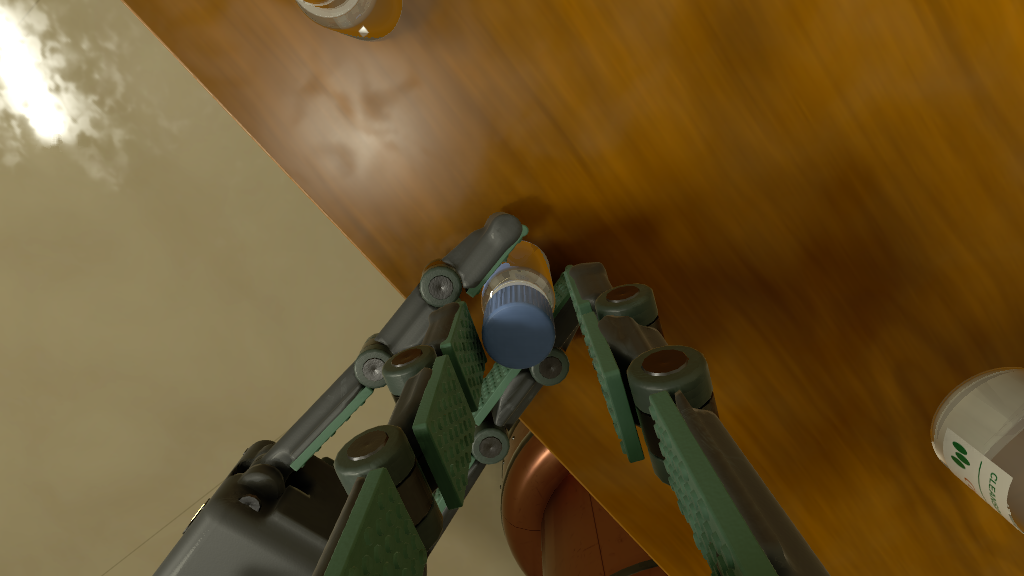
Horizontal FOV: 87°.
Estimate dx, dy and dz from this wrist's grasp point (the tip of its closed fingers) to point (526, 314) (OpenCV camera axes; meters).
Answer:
(0.000, -0.008, 0.005)

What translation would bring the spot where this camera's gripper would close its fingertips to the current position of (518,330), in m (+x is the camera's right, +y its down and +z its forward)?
(-0.002, -0.003, 0.007)

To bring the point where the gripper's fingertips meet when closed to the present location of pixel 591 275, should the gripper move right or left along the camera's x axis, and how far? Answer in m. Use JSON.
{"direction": "right", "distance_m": 0.021}

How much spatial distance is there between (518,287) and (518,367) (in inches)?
1.08

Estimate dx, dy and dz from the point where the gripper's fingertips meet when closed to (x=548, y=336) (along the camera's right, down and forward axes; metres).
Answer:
(0.008, -0.001, 0.008)

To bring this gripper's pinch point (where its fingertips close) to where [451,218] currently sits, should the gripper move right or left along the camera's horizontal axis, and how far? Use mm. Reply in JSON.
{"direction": "left", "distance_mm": 31}

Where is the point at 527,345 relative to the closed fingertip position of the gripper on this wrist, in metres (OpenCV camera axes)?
(0.001, 0.002, 0.009)

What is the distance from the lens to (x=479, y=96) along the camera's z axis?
221 millimetres

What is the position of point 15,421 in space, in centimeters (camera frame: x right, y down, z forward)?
(-102.8, 27.6, 112.6)

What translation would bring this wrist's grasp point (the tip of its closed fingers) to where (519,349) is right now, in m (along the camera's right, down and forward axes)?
(-0.002, 0.003, 0.009)

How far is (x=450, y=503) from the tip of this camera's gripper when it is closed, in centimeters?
5.8

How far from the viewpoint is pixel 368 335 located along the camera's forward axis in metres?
1.057

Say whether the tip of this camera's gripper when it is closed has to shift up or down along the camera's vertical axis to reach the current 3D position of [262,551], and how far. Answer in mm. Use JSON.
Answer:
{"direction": "down", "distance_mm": 77}

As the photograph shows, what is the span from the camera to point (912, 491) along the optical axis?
28.6 cm

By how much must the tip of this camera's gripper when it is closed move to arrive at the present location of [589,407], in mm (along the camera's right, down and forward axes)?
(34, 42, 101)

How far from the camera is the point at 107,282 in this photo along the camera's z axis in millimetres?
1023

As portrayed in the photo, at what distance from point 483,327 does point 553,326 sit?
0.075ft

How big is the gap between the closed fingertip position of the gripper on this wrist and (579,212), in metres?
0.088

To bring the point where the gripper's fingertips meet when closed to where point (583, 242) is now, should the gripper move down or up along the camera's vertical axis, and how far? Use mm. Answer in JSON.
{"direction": "up", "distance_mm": 37}

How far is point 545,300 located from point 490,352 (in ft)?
0.089
